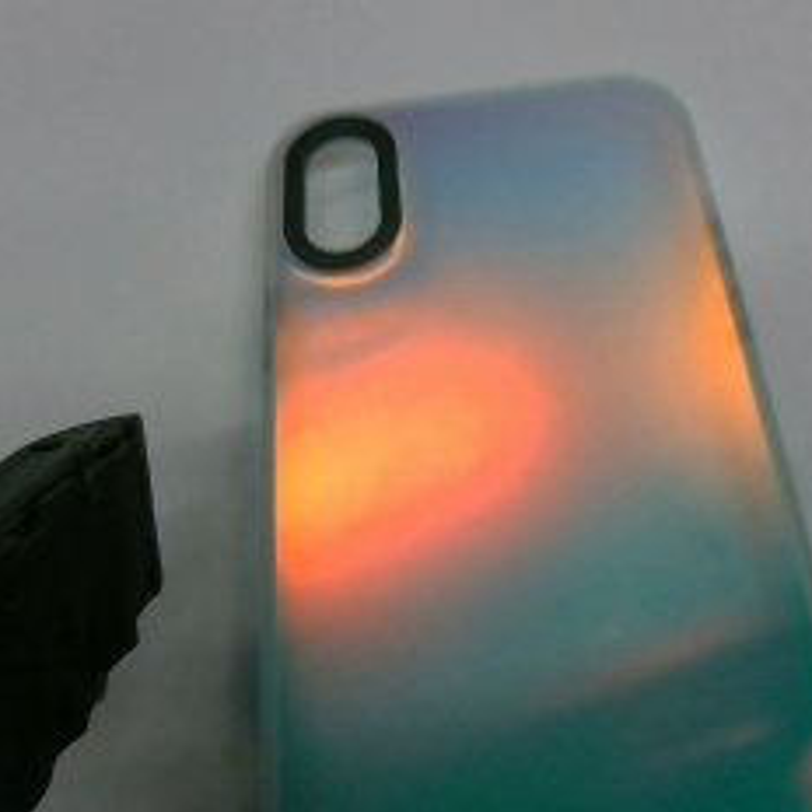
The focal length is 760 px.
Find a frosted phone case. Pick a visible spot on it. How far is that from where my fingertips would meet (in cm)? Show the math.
Where the fingertips would meet: at (523, 472), depth ≈ 11.4 cm
Frosted phone case: at (547, 666), depth ≈ 9.0 cm
Ahead = object depth − fingertip depth = 9.0 − 11.4 = -2.4 cm
Right of the fingertips ≈ 0.1 cm
Down from the fingertips ≈ 2.1 cm
Distance = √(ahead² + right² + down²) = √((-2.4)² + 0.1² + 2.1²) = 3.2 cm
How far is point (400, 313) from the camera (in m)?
0.13
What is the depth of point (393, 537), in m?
0.10
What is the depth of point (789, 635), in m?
0.09
